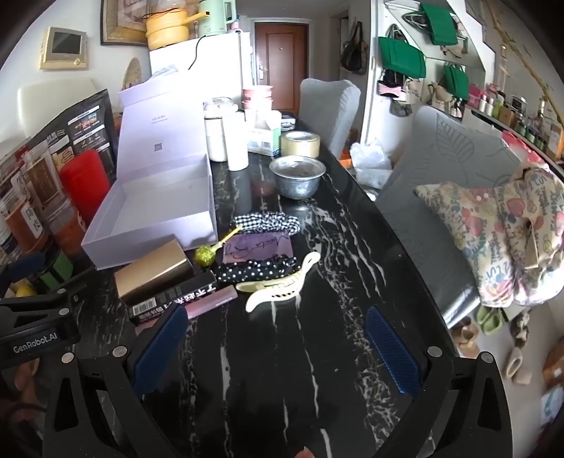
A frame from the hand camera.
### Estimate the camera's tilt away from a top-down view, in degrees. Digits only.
48

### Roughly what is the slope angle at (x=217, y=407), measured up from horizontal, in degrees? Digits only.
0

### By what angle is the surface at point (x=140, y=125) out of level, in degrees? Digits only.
40

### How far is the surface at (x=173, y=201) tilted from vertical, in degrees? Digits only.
89

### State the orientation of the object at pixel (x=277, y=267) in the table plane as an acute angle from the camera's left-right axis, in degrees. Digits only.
5

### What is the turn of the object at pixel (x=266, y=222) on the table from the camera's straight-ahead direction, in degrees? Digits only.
86

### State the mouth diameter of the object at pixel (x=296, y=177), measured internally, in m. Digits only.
0.088

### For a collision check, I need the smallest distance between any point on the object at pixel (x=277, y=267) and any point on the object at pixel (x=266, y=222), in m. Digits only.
0.057

